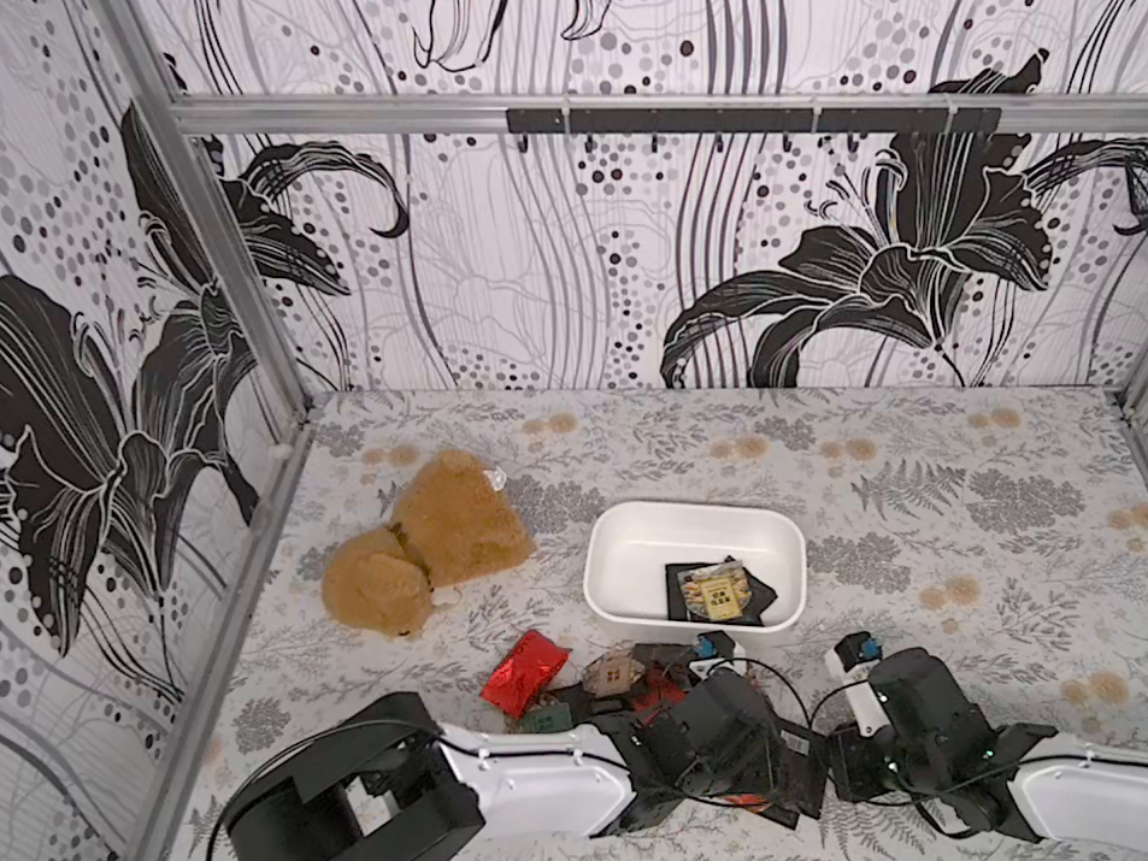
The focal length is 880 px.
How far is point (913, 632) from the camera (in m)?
1.000
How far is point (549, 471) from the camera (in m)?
1.155
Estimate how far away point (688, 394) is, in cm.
124.7
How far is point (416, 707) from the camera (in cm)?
50.7
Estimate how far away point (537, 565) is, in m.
1.067
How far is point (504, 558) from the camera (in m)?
1.030
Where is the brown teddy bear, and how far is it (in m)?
(457, 522), 0.971 m
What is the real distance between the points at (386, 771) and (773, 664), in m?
0.543
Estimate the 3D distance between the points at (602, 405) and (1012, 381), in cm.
58.9
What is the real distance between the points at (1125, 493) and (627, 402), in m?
0.666
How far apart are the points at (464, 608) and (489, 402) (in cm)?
33.3
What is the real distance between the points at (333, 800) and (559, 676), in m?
0.481
